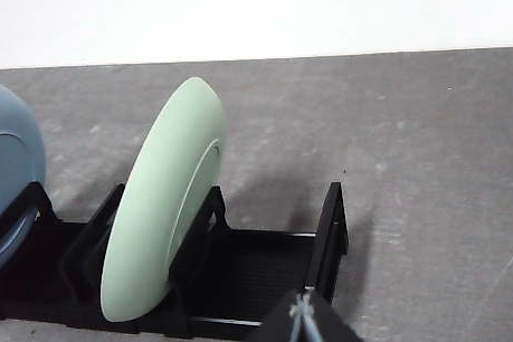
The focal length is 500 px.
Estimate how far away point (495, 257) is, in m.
0.443
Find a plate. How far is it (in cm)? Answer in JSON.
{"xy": [176, 169], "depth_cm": 32.1}
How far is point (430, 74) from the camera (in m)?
0.702
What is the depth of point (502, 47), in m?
0.730
